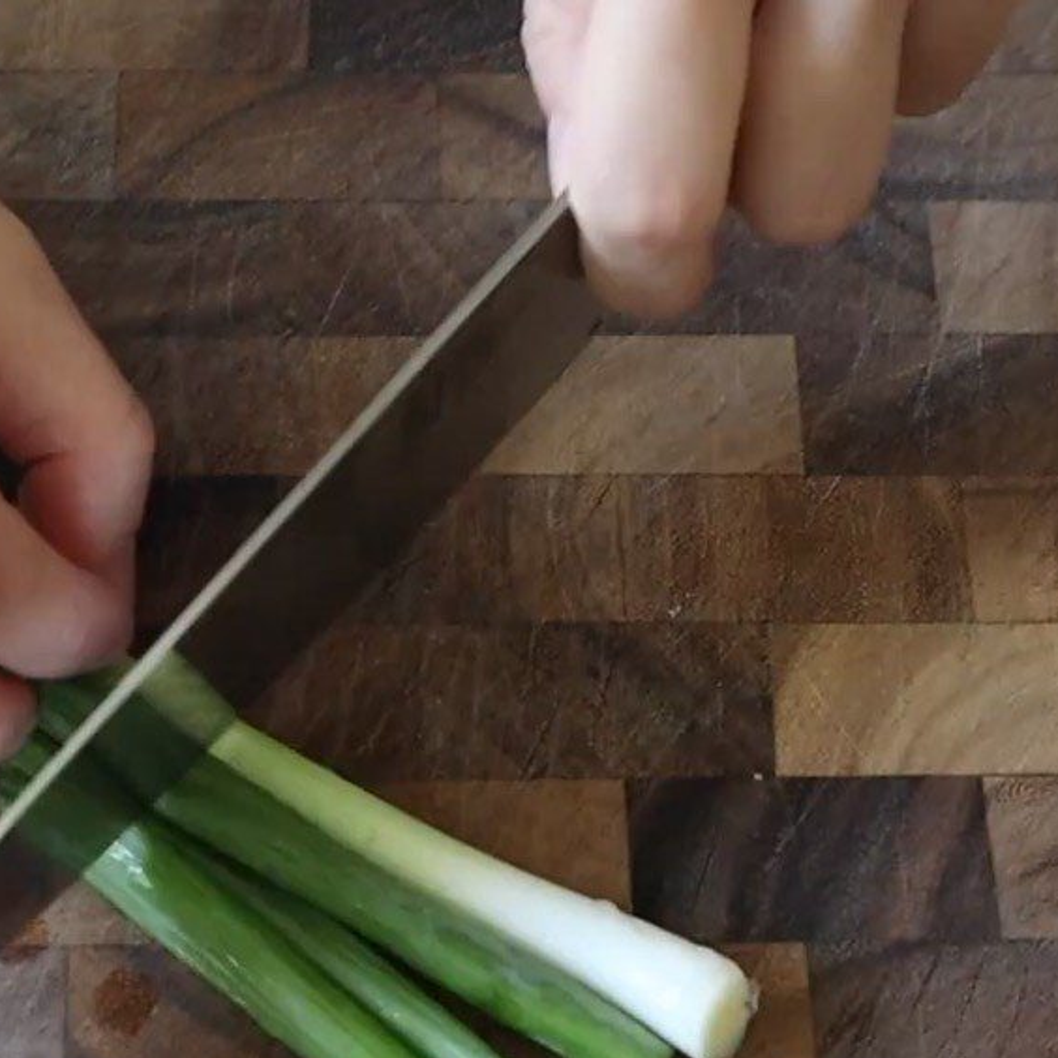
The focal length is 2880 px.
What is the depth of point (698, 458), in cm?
37.8
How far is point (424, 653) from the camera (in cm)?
37.0
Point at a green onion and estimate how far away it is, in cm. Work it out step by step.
Position in the image: (488, 882)
Opposite edges: (145, 691), (741, 1034)
Span in the image = √((741 − 145)² + (1034 − 691)²) = 688 px
Real span ≈ 8.5 cm
Depth = focal length × real span ÷ span in the image = 2880 × 8.5 ÷ 688 = 35.6 cm
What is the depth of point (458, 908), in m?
0.357
